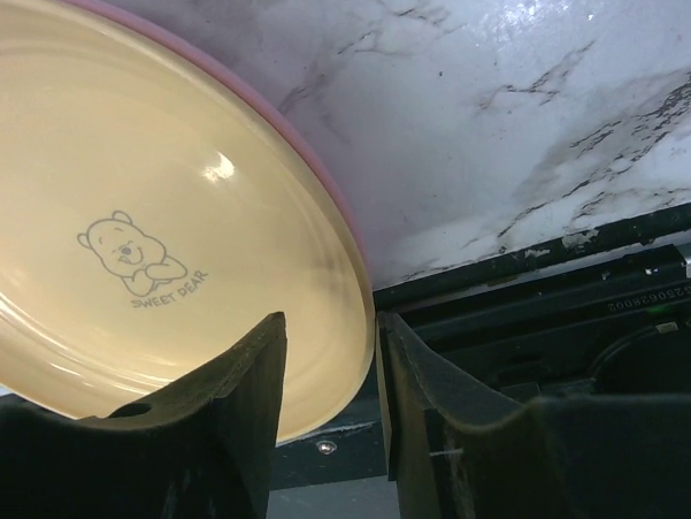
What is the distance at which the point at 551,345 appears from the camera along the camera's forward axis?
0.648ft

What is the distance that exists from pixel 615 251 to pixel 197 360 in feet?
0.608

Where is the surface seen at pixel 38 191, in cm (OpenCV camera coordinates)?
(-10.9, -2.4, 16.0)

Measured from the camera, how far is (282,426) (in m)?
0.205

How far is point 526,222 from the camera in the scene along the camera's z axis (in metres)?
0.167

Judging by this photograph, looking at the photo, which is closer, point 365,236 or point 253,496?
point 253,496

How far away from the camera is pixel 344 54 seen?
13.7cm

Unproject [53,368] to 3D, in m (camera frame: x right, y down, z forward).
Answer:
(-0.136, 0.051, 0.208)

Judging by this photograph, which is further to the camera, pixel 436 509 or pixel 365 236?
pixel 365 236

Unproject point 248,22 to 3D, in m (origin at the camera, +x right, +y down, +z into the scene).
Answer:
(-0.029, -0.070, 0.134)

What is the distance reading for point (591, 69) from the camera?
5.21 inches

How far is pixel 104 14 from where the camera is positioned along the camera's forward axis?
0.112 m

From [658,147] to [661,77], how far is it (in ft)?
0.076

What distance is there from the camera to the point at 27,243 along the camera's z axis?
0.177m

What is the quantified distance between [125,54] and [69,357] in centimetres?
15.0

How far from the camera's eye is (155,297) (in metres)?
0.185

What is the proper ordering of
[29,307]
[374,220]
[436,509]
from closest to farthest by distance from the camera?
1. [436,509]
2. [374,220]
3. [29,307]

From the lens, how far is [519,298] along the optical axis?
0.195 meters

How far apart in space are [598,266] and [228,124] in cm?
15.6

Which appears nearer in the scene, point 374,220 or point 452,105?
point 452,105

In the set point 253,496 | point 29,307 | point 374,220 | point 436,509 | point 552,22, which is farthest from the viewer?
point 29,307

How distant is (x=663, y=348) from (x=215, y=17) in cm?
19.3

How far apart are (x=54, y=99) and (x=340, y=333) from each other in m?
0.122
